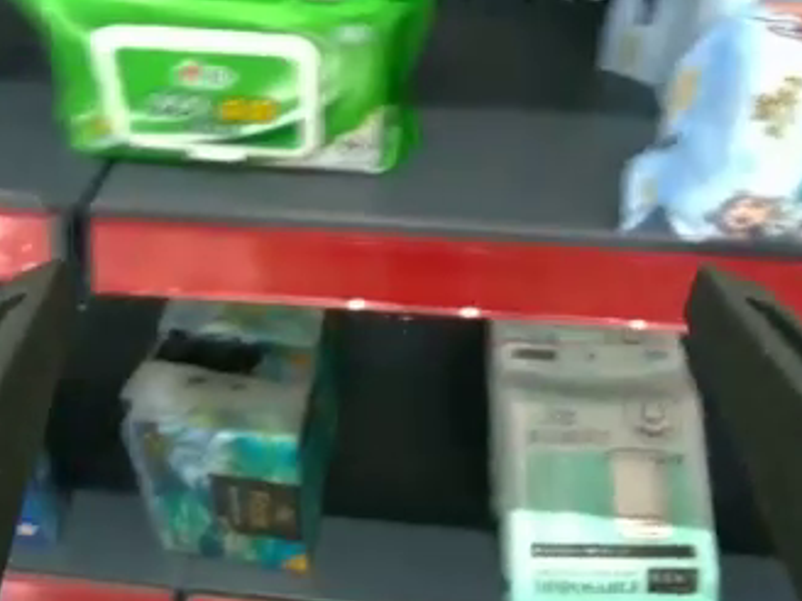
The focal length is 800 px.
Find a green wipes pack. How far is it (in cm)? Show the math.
Pixel: (235, 54)
Opposite edges: (49, 48), (413, 66)
Span in pixels = √((413 - 49)² + (66 - 48)²) = 364 px
Actual span ≈ 18.6 cm
Distance = focal length × actual span / span in pixels = 800 × 18.6 / 364 = 40.9 cm
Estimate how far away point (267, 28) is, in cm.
38.2
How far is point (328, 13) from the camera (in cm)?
37.6
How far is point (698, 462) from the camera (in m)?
0.68
